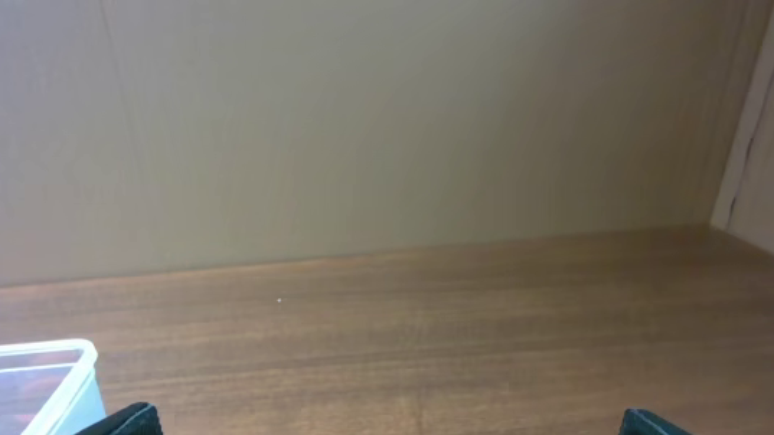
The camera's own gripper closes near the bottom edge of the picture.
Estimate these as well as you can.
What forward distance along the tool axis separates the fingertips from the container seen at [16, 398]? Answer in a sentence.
In the gripper's forward direction, the gap from the tips to the container measures 16.5 cm.
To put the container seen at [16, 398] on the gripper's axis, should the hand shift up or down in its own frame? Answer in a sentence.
To aim directly at the container seen at [16, 398], the end effector must shift, in its own frame, down.
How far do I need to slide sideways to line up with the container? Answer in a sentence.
The side offset from the fingertips to the container works out to 24.6 cm to the left.
